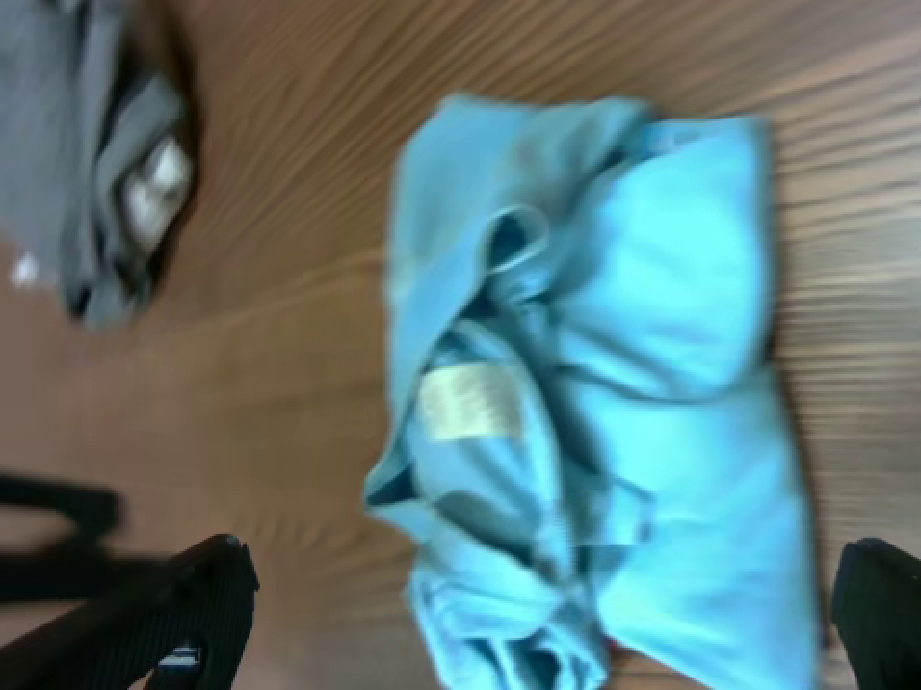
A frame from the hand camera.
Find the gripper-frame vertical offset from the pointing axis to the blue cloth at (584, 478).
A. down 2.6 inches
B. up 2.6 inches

A

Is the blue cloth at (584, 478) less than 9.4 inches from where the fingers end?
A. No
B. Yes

B

